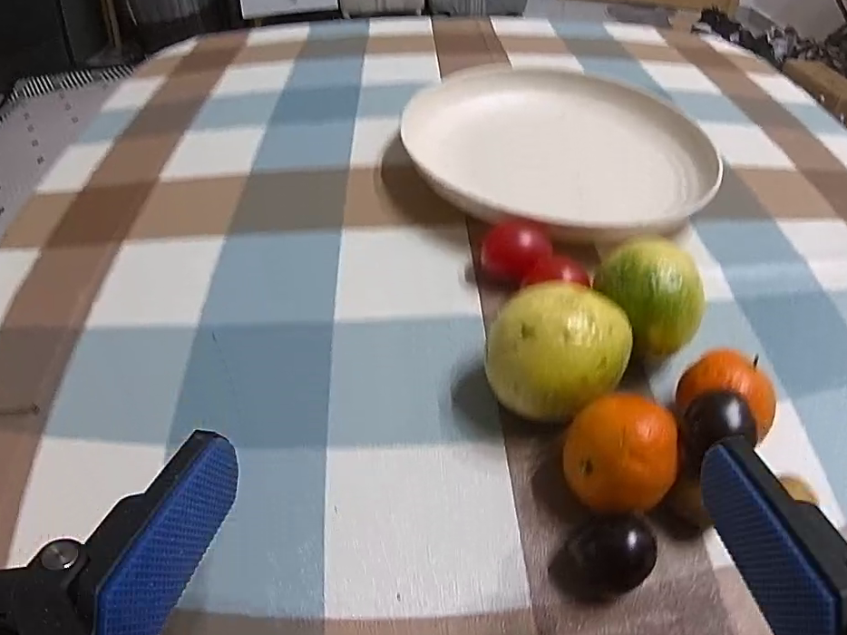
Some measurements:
the pale yellow-green fruit at (557, 346) measured width - 58 mm
line length the checked tablecloth at (266, 288) to the plate at (559, 151) - 234 mm
the pale yellow-green fruit at (557, 346) distance from the green-yellow citrus at (650, 285) - 60 mm
farther target (the green-yellow citrus at (650, 285), the checked tablecloth at (266, 288)) - the checked tablecloth
